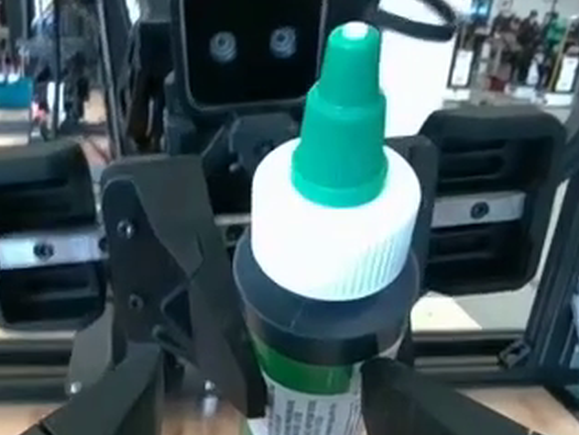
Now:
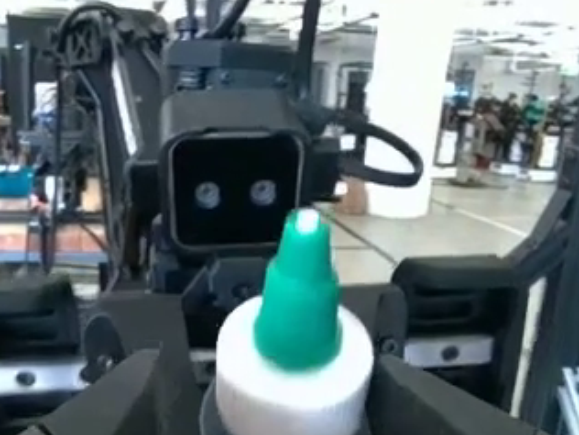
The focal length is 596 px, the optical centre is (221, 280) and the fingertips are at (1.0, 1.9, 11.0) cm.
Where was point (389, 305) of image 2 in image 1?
[419, 158]
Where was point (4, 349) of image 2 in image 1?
[18, 223]
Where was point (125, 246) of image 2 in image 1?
[132, 115]
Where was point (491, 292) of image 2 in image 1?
[526, 144]
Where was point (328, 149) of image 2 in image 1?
out of view
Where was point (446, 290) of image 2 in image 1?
[477, 144]
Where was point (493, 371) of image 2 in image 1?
[523, 226]
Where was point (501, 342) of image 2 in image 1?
[532, 196]
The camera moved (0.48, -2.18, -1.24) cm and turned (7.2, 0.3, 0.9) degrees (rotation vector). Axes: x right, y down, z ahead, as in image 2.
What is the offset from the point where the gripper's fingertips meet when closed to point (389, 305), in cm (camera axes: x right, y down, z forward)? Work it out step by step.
Match in image 1: (419, 158)
Lens distortion: small
Without the rotation = (419, 158) rotated by (-7.2, -0.3, -0.9) degrees = (411, 232)
Disparity in y = 232 - 305 = -73 px
Pixels from centre = 232 - 280 = -48 px
Depth = (focal length * move down - pixels from centre * move ahead) / disparity = (596 * (-2.18) - (-48) * (-1.24)) / (-73) = (-1299.28 - 59.52) / (-73) = -1358.8 / (-73) = 18.6 cm
Right of the camera = (x - centre x) * depth / focal length = (389 - 221) * 18.6 / 596 = 5.2 cm
Down from the camera = (y - centre y) * depth / focal length = (305 - 280) * 18.6 / 596 = 0.8 cm
Offset = (right, down, depth) - fingertips = (5.2, 0.8, 18.6) - (1.0, 1.9, 11.0) = (4.2, -1.1, 7.6) cm
Is that point where the fingertips would close? no
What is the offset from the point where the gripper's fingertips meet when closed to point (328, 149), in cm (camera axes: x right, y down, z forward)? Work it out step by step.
Match in image 1: out of view, so can't triangulate
Depth by eye ~ 20.9 cm
Right of the camera = (x - centre x) * depth / focal length = (328 - 221) * 20.9 / 596 = 3.8 cm
Down from the camera = (y - centre y) * depth / focal length = (149 - 280) * 20.9 / 596 = -4.6 cm
Offset = (right, down, depth) - fingertips = (3.8, -4.6, 20.9) - (1.0, 1.9, 11.0) = (2.8, -6.5, 9.9) cm
Is that point where the fingertips would close? no
